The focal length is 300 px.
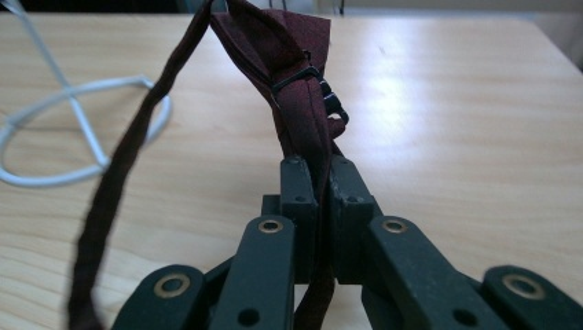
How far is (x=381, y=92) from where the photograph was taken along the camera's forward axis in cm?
25.7

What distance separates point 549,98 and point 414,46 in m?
0.131

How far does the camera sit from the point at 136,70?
314mm

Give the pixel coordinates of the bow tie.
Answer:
(292, 62)

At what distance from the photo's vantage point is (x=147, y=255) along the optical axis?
0.530 feet

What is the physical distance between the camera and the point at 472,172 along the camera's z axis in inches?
7.41

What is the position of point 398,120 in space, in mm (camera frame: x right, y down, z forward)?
(82, -34, 229)

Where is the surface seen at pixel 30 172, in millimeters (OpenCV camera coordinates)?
(-186, 6, 212)

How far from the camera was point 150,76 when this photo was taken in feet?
0.992

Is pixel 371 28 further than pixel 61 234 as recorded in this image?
Yes

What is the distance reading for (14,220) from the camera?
0.604ft

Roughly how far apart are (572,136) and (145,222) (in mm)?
287

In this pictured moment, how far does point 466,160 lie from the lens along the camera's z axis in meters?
0.196

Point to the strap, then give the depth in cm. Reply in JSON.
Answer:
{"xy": [116, 186], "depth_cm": 19.5}

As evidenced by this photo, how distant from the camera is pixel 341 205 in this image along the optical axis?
3.03 inches

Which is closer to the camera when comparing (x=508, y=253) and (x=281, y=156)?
(x=508, y=253)

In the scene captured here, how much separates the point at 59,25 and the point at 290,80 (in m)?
0.508

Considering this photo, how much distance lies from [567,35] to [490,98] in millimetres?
1586

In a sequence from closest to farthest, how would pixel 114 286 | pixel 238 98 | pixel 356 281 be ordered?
pixel 356 281, pixel 114 286, pixel 238 98
